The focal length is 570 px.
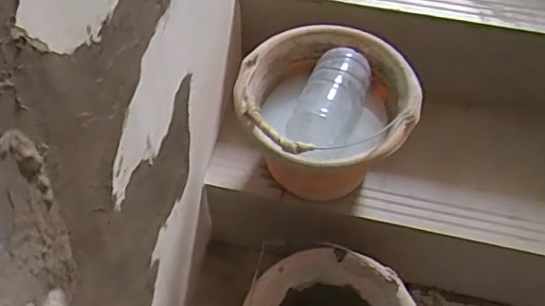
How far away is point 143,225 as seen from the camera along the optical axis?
0.62 meters

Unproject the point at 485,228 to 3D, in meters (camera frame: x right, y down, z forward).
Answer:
(0.311, 0.110, 0.836)

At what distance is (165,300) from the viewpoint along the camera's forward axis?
30.10 inches

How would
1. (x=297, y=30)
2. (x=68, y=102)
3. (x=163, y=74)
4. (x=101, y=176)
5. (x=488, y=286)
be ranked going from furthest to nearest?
(x=488, y=286)
(x=297, y=30)
(x=163, y=74)
(x=101, y=176)
(x=68, y=102)

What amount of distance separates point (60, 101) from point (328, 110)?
0.43 metres

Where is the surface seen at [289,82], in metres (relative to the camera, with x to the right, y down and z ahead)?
(0.025, -0.106, 0.856)

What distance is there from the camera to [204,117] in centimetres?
82.3

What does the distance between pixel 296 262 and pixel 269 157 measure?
168mm

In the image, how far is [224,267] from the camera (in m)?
0.97

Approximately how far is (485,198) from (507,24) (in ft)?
0.85

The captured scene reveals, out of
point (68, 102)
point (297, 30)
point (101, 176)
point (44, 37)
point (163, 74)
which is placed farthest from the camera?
point (297, 30)

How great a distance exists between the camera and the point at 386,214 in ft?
2.81

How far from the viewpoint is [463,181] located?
0.89m

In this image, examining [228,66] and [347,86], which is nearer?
[347,86]

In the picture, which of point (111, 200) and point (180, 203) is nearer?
point (111, 200)

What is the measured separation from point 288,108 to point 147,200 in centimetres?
25.6

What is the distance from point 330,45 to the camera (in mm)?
854

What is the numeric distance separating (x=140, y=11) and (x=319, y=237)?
0.49 m

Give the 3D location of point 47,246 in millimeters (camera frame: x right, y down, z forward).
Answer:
(-144, 60, 367)

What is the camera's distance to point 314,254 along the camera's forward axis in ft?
2.64

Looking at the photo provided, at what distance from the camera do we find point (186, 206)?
2.563 feet

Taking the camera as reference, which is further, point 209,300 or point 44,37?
point 209,300

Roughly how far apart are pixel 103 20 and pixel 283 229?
0.51 m
